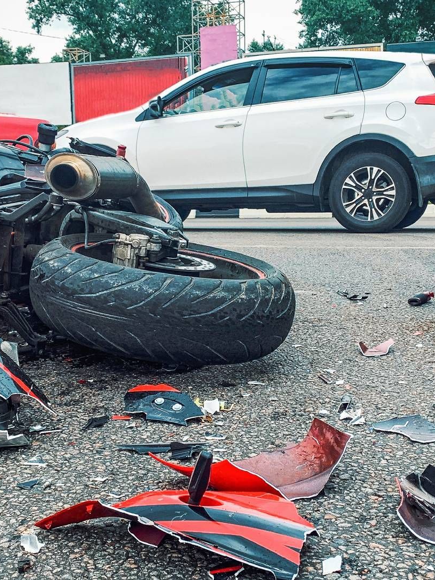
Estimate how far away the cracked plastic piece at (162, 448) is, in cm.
194.7
